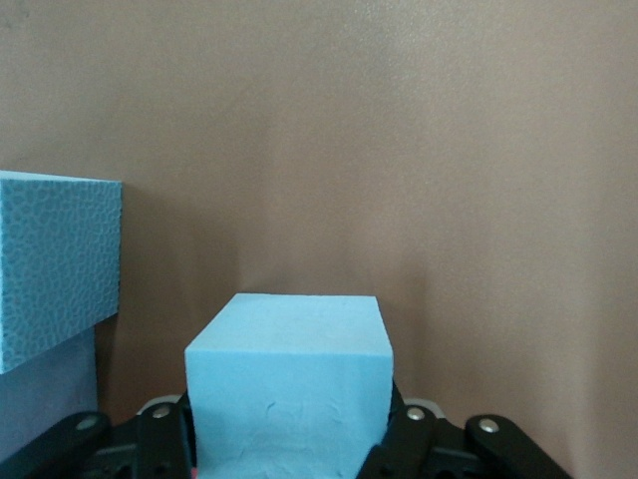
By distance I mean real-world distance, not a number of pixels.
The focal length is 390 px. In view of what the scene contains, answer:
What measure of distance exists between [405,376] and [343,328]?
0.063 metres

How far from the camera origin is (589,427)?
0.166 meters

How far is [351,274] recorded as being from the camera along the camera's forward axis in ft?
0.540

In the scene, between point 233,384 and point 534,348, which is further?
point 534,348

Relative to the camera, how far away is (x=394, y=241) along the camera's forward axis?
0.529 feet

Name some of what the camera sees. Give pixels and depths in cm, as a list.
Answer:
- light blue block (288, 384): 10.6 cm

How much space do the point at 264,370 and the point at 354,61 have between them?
0.395 feet

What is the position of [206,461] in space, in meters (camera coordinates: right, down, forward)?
(-0.033, 0.062, 0.109)

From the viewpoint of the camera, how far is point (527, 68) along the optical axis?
0.148 metres

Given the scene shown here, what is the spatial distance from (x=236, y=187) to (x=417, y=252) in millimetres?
81

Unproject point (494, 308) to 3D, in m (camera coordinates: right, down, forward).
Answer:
(0.073, 0.027, 0.162)

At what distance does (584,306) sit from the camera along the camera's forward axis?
6.26 inches

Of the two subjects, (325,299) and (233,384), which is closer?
(233,384)

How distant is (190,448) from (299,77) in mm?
137

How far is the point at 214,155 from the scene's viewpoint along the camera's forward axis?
16.2 centimetres

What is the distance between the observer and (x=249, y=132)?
0.524ft

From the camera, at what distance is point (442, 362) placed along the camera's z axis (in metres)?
0.167
